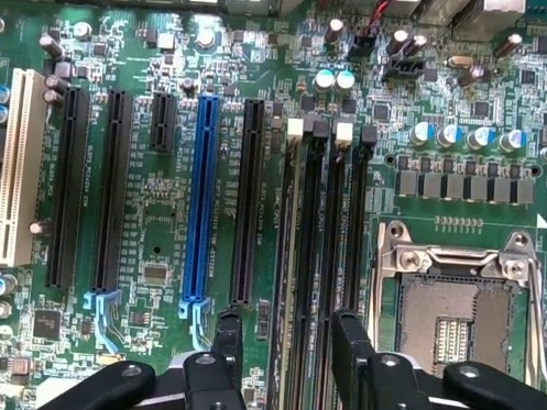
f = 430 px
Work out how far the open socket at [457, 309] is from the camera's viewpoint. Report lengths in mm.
Maybe 195 mm.
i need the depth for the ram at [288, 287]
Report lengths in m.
Looks like 0.193 m.
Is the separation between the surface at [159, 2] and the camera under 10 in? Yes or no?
yes
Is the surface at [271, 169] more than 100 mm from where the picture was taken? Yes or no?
yes
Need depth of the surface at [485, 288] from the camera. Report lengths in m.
That's 0.196 m.
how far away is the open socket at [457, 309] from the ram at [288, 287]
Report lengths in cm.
It's about 7.5 cm.
